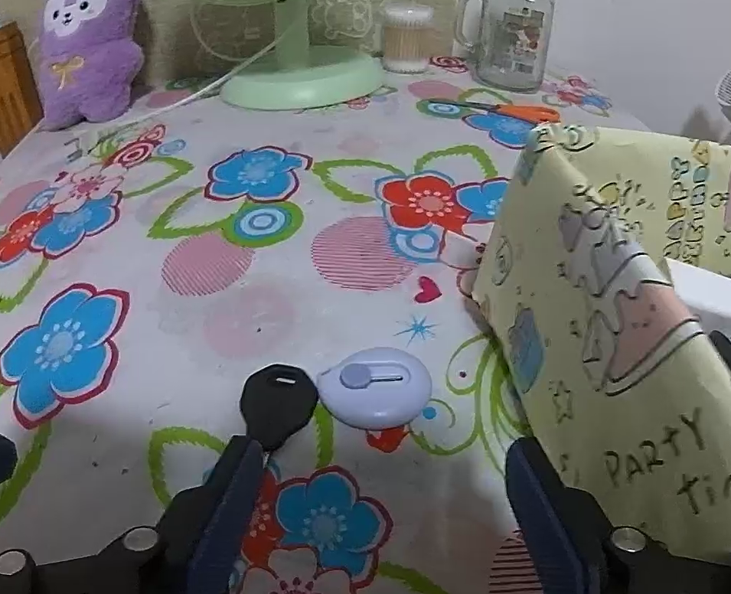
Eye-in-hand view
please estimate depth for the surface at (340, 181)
around 0.308 meters

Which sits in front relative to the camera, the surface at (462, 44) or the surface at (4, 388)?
the surface at (4, 388)

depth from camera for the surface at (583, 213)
around 0.116 meters

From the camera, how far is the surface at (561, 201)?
around 0.127 meters

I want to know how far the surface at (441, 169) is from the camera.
around 0.320 meters

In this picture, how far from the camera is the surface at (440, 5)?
around 0.506 meters

